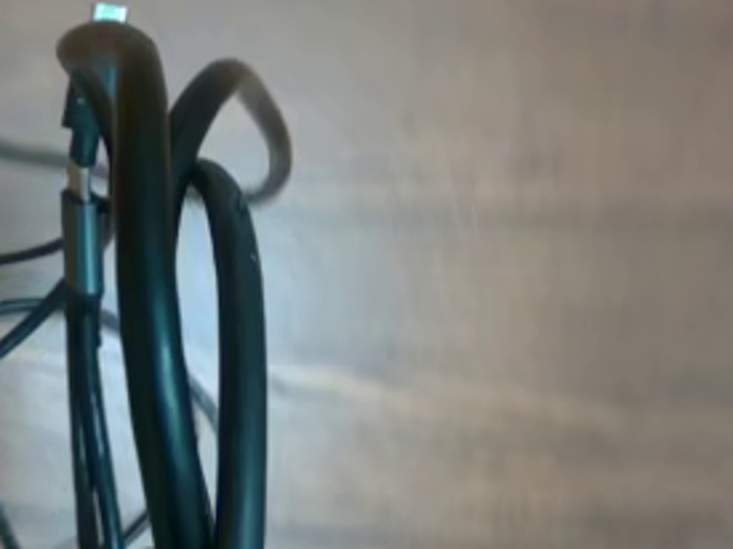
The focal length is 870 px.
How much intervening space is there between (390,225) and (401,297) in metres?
0.035

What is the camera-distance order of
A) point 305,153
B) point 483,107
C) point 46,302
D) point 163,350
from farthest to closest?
point 483,107 → point 305,153 → point 46,302 → point 163,350

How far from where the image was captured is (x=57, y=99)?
0.372 m

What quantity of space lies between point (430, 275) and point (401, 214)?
0.109 feet

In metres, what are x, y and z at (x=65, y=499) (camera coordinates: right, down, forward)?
(-0.128, 0.096, 0.352)

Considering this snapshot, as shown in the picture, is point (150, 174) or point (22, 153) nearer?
point (150, 174)

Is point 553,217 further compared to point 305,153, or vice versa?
point 553,217

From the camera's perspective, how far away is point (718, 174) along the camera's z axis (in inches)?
20.40

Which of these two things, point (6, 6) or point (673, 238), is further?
point (673, 238)

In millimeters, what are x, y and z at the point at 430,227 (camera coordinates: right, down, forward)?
(29, -23, 440)

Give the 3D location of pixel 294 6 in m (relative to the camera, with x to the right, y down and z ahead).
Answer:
(-0.037, -0.131, 0.426)

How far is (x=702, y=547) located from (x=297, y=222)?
274mm

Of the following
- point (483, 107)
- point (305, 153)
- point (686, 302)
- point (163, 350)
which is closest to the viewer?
point (163, 350)

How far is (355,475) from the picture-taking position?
16.05 inches

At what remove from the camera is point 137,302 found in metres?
0.077

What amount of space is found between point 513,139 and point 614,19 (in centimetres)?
9.8

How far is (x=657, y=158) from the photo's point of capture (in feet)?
1.649

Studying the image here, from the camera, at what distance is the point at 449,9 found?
1.514ft

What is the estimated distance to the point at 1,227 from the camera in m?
0.355

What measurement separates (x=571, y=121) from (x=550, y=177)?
34mm

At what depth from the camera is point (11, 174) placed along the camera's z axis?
0.360 m

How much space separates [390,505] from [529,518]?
7.5 centimetres

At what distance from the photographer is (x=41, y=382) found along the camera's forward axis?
1.160ft
